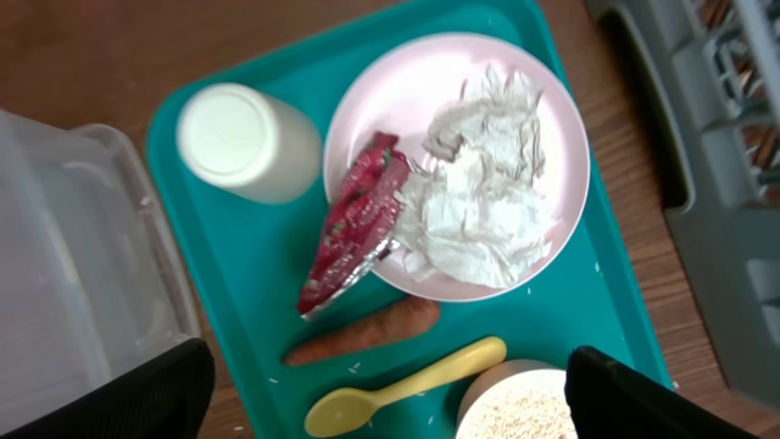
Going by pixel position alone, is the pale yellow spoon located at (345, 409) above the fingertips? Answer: No.
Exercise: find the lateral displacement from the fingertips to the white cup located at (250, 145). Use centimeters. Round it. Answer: My estimate is 8cm left.
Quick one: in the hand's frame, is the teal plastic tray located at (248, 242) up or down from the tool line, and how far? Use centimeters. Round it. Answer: It's 8cm down.
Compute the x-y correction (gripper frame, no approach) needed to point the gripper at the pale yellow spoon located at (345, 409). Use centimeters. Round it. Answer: Move 3cm left and 18cm down.
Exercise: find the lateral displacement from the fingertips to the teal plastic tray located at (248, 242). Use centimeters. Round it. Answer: My estimate is 11cm left.
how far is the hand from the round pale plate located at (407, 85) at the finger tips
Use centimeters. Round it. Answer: About 23cm straight-line.
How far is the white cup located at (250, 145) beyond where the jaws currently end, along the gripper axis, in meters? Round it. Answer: Close to 0.14m.
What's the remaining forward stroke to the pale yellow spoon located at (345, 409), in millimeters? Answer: About 132mm along the axis.
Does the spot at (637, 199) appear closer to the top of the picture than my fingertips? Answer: Yes.
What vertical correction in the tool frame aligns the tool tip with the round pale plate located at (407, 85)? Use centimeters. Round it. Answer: Move the gripper 3cm up.
